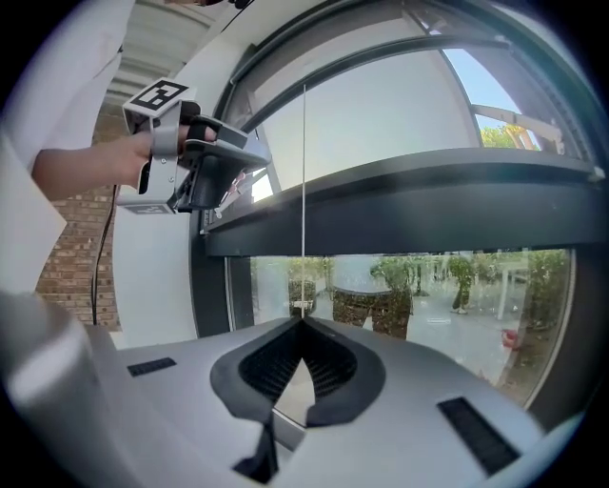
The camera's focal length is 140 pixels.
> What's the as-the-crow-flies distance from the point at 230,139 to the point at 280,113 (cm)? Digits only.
60.4
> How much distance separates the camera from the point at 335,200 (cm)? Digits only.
16.3
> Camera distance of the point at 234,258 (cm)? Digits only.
49.0
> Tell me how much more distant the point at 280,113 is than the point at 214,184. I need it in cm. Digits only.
34.5
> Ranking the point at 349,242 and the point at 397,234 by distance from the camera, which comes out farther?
point at 349,242
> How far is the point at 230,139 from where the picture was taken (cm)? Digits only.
12.9
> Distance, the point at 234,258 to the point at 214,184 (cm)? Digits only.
37.7
